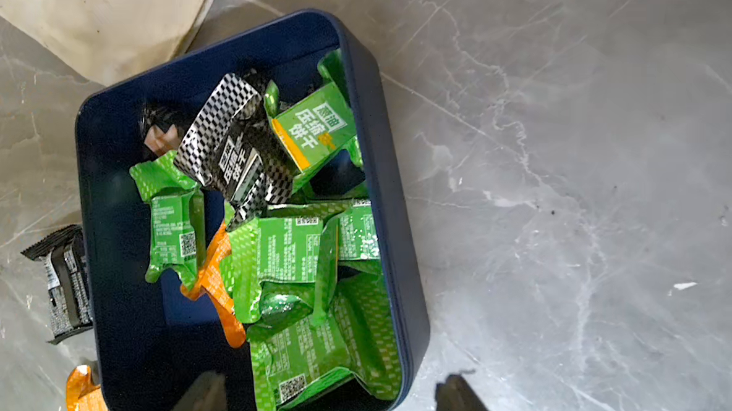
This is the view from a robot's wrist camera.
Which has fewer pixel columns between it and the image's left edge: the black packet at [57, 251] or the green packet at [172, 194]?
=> the black packet
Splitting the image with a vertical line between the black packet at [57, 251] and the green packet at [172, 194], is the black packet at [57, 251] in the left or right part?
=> left
